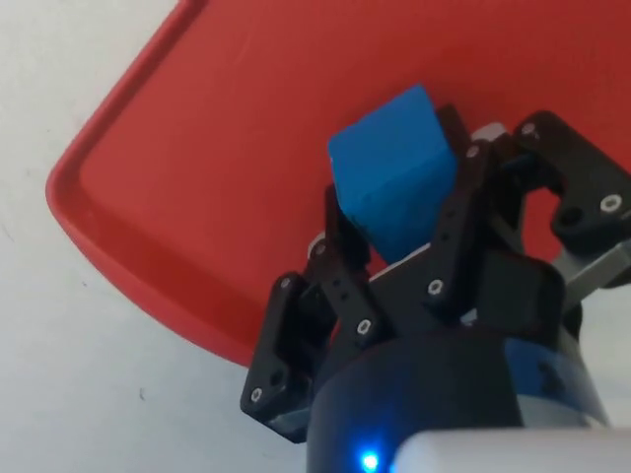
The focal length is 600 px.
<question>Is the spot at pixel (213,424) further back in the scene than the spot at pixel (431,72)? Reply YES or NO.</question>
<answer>YES</answer>
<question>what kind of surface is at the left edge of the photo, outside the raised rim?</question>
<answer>a plain whitish surface with a few small marks</answer>
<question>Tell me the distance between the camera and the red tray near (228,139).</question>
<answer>32.1 centimeters</answer>
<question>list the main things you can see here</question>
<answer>a black robot gripper, a blue block, a red tray, a whitish surface</answer>
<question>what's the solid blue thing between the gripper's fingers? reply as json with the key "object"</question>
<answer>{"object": "block"}</answer>
